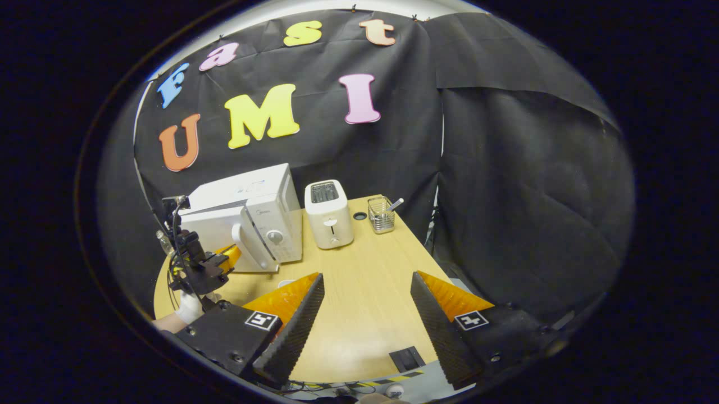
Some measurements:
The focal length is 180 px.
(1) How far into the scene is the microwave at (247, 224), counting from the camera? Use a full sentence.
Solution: From where the picture was taken, the microwave at (247, 224) is about 35.8 centimeters away.
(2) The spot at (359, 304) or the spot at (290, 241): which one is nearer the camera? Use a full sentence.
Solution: Between the spot at (359, 304) and the spot at (290, 241), the one that comes first in depth is the spot at (359, 304).
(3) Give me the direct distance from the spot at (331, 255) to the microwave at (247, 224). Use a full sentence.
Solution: The Euclidean distance from the spot at (331, 255) to the microwave at (247, 224) measures 26.9 centimeters.
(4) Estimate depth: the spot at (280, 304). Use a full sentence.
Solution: From the viewpoint of this photo, the spot at (280, 304) is 8.6 centimeters away.
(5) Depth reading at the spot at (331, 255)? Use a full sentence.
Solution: The camera is separated from the spot at (331, 255) by 52.2 centimeters.
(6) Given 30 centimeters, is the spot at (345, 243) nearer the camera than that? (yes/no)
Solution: no
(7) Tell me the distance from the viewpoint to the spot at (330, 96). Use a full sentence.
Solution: In camera coordinates, the spot at (330, 96) has a depth of 65.7 centimeters.
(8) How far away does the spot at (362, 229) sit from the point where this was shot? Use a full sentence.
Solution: The photo places the spot at (362, 229) at a depth of 62.3 centimeters.
